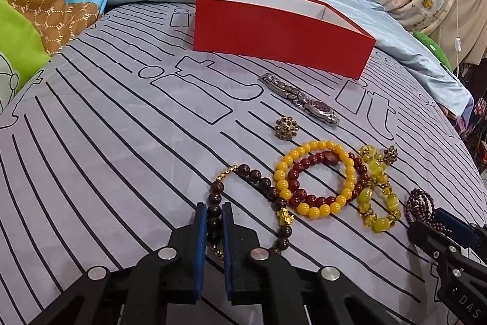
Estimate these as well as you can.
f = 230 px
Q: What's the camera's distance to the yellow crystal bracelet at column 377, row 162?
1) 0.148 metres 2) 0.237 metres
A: 1)
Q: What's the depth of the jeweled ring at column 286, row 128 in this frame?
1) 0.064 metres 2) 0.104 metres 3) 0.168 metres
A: 3)
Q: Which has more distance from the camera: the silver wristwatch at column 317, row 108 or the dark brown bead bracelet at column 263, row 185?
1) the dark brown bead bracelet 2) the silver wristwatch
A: 2)
